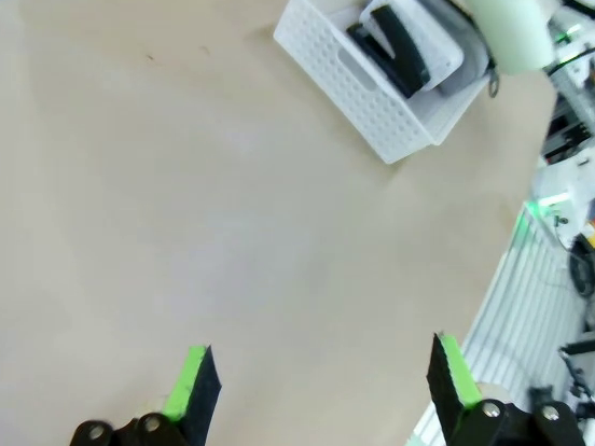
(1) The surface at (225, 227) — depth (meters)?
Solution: 0.312 m.
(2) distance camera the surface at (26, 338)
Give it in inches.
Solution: 8.5 in.
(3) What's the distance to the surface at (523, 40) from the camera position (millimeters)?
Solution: 312 mm.
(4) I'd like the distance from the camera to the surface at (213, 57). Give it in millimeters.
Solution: 358 mm.
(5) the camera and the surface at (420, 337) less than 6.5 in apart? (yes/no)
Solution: No.
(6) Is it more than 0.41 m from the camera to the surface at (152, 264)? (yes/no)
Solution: No.
